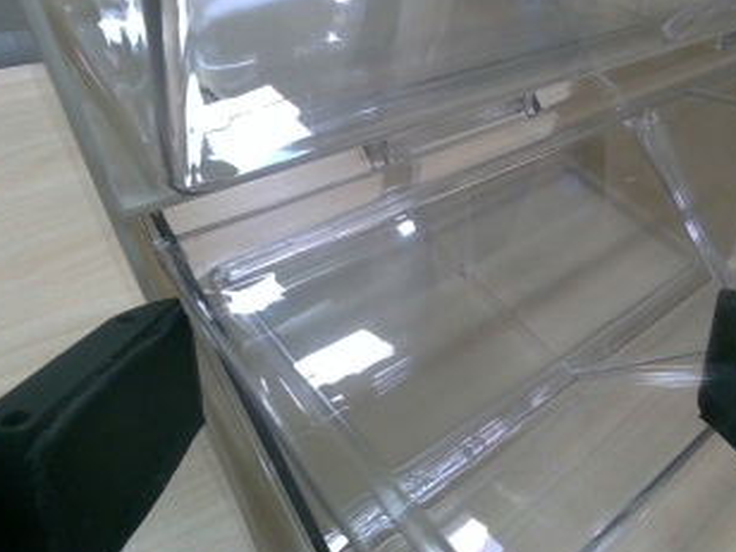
How much farther from the camera is the surface at 596,146 than the surface at 687,366?

around 107 millimetres

How much extra depth does the surface at 48,101 have over the surface at 273,531?

around 157 millimetres

What depth does the camera see the surface at 237,357 at?

around 215 millimetres

how far away is the surface at 471,142 from the camera in this shot

around 326 millimetres

What's the length of the vector from the surface at 273,531 to the surface at 596,146?

around 292 millimetres

